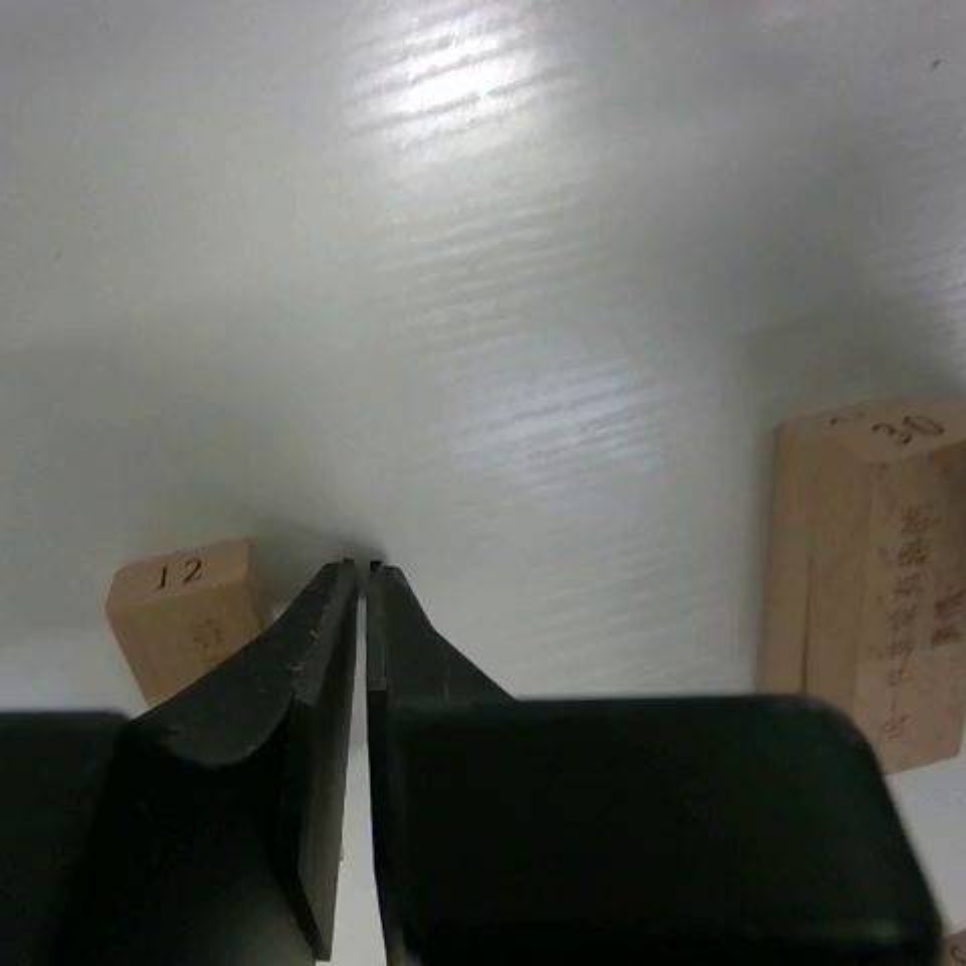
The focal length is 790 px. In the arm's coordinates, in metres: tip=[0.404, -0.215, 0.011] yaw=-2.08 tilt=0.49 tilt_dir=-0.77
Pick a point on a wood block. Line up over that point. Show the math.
Wood block: pixel (890, 488)
Where the gripper would land: (357, 577)
Gap right in the picture ≈ 0.085 m
Gap up in the picture ≈ 0.024 m
Picture right, in the arm's axes = (cos(yaw), sin(yaw)) = (cos(-2.08), sin(-2.08)) = (-0.487, -0.873)
Picture up, in the arm's axes = (-sin(yaw), cos(yaw)) = (0.873, -0.487)
Move = gap right × picture right + gap up × picture up = 0.085 × (-0.487, -0.873) + 0.024 × (0.873, -0.487) = (-0.020, -0.086) m
Goal = tip + move = (0.404, -0.215) + (-0.020, -0.086) = (0.384, -0.301) m
Length of the move = √((-0.020)² + (-0.086)²) = 0.088 m
Lined up already (within 0.02 m)? 0.088 ≥ 0.02, so no
